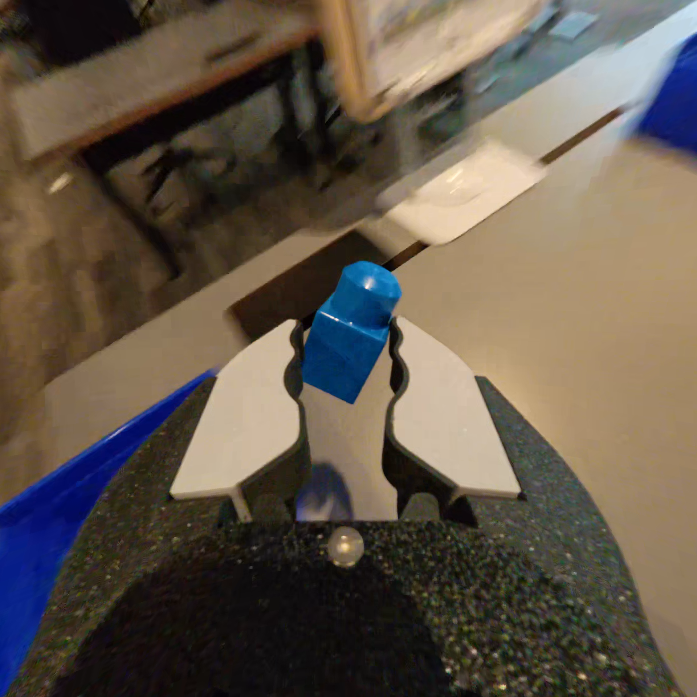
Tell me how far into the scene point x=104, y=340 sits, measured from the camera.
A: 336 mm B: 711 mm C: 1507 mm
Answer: C
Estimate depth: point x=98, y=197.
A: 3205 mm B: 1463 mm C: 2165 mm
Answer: C
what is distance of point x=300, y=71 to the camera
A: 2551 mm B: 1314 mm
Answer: A
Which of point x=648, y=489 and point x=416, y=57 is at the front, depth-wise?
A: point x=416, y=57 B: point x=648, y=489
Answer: B
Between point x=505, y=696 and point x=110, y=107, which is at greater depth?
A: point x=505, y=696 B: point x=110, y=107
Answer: B
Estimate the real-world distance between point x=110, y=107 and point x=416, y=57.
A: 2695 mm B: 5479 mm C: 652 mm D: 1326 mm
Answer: D
